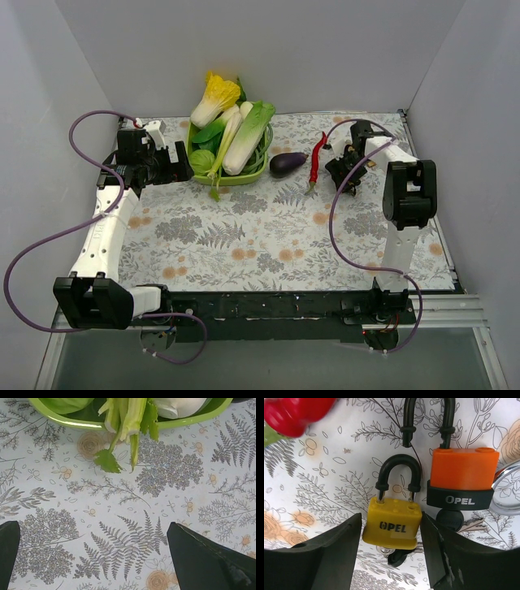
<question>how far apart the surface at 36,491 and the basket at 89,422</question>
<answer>About 4.9 inches</answer>
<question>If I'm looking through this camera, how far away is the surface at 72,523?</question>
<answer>About 13.9 inches</answer>
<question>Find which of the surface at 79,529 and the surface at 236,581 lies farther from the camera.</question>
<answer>The surface at 79,529</answer>
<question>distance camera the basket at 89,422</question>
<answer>About 10.7 inches</answer>
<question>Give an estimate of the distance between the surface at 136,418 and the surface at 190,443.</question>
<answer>About 7.6 inches</answer>
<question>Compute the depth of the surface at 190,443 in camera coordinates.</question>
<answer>About 16.6 inches</answer>
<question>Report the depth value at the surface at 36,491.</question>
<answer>About 13.0 inches</answer>
